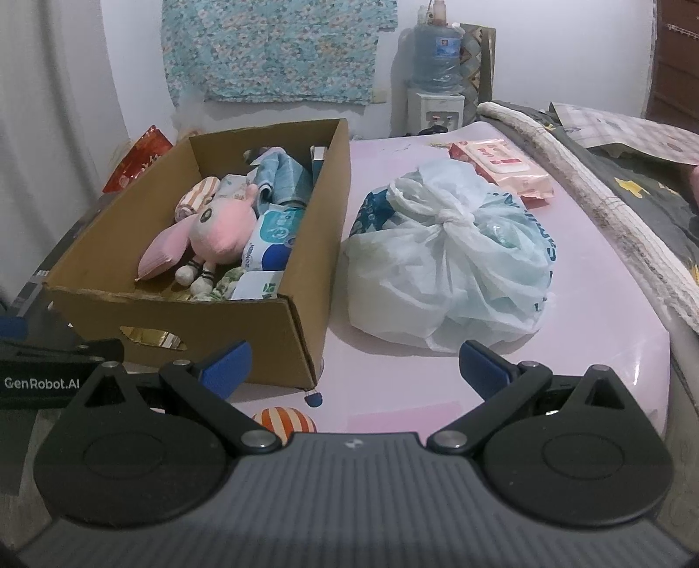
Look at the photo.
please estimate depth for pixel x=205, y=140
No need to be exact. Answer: Approximately 0.5 meters.
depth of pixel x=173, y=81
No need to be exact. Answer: Approximately 1.4 meters.
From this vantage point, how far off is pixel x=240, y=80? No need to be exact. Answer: Approximately 1.5 meters.
